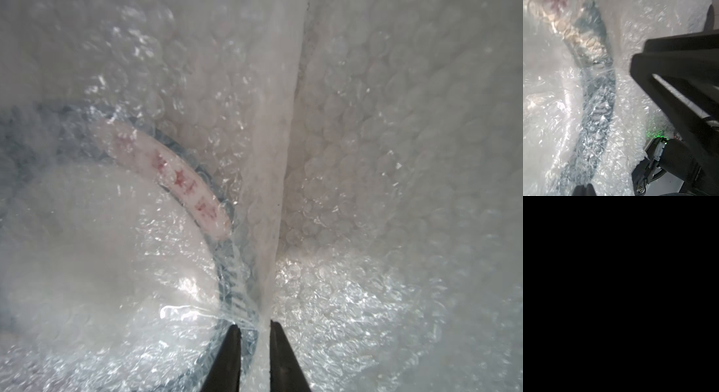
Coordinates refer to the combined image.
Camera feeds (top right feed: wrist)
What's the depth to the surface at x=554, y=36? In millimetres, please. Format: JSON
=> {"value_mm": 98}
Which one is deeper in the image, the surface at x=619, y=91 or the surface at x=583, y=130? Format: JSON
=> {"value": "surface at x=619, y=91"}
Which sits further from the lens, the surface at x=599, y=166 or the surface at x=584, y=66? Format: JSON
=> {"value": "surface at x=599, y=166"}
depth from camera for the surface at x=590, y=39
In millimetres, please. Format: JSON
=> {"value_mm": 122}
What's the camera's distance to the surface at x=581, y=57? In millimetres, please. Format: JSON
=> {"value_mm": 120}
